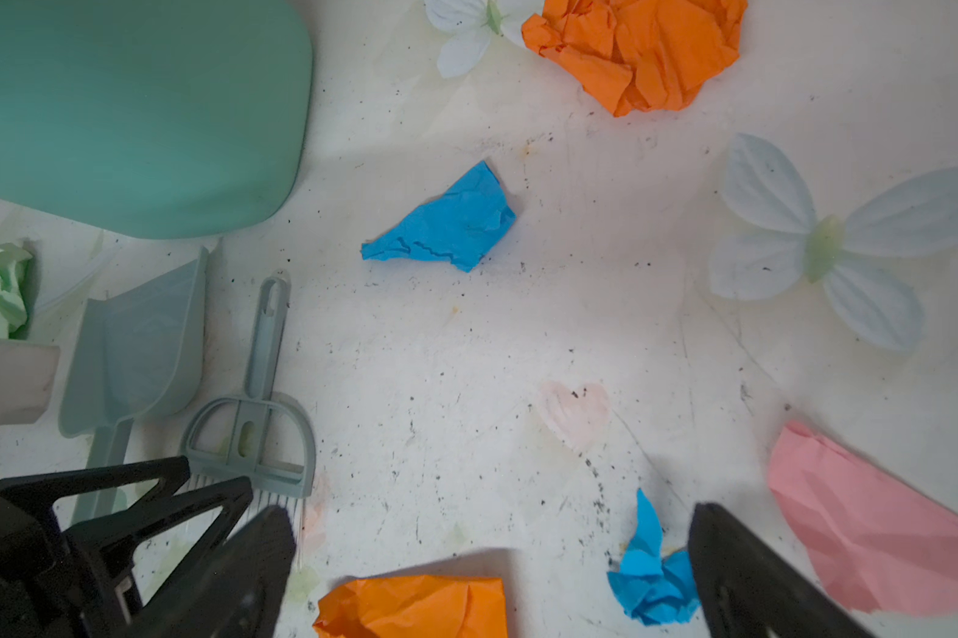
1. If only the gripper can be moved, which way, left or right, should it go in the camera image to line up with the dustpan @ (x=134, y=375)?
left
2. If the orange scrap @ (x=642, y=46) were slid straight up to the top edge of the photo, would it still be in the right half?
yes
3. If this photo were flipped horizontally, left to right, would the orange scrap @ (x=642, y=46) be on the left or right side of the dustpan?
left
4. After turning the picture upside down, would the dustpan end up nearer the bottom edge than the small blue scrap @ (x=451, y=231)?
no
